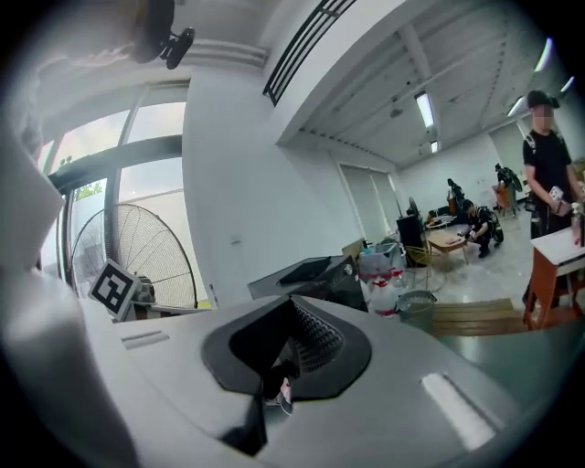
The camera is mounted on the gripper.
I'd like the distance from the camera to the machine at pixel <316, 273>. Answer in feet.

2ft

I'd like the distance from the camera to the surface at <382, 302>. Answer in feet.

3ft

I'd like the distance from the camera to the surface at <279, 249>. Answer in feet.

5ft

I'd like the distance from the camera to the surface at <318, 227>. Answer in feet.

6ft

